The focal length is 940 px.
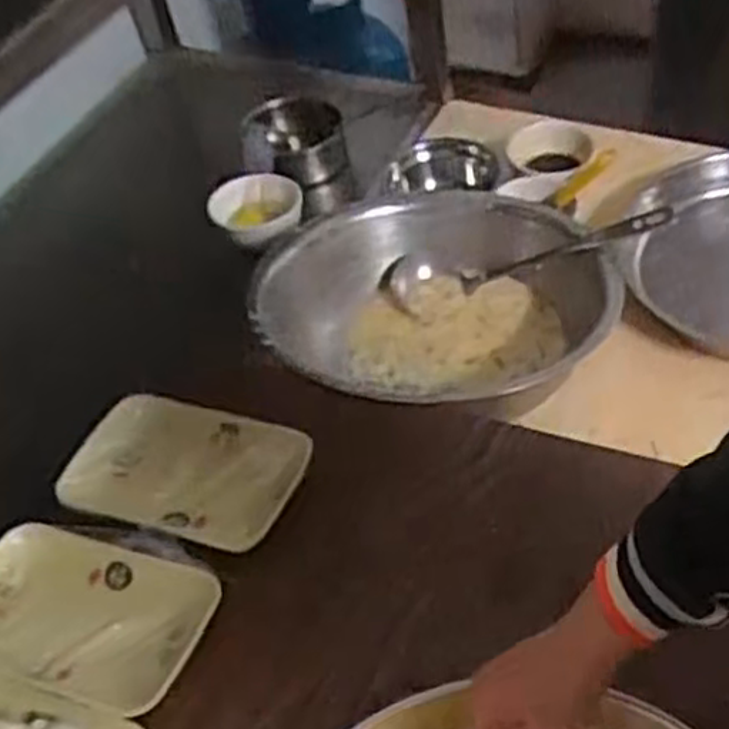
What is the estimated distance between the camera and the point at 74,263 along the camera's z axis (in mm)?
1287

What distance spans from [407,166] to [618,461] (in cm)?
61.4

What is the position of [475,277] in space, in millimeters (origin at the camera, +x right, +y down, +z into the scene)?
(129, -98, 1096)

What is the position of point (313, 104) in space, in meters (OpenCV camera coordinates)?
(-0.059, -0.336, 1.342)

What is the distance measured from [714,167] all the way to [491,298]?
0.348m

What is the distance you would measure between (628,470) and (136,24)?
106.6cm

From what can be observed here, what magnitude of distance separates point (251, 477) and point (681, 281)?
0.549 m

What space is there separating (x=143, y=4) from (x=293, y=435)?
89.4 centimetres

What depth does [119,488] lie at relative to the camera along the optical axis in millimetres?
787

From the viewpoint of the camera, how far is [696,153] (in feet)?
3.905

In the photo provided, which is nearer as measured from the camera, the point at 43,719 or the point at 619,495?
the point at 43,719

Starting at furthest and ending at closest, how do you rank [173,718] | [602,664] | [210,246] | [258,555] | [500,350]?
[210,246]
[500,350]
[258,555]
[173,718]
[602,664]

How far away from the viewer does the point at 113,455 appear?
819 millimetres

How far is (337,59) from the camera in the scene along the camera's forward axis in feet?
5.564

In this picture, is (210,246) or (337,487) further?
(210,246)

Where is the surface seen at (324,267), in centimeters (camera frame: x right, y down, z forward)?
(-3.8, -9.9, 104.9)

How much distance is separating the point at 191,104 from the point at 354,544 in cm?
73.0

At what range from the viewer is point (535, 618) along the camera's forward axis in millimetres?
693

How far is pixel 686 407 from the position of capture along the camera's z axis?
3.169ft

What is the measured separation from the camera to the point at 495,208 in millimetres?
1090

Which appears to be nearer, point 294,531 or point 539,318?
point 294,531

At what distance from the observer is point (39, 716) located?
0.660m

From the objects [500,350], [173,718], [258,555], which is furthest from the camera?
[500,350]
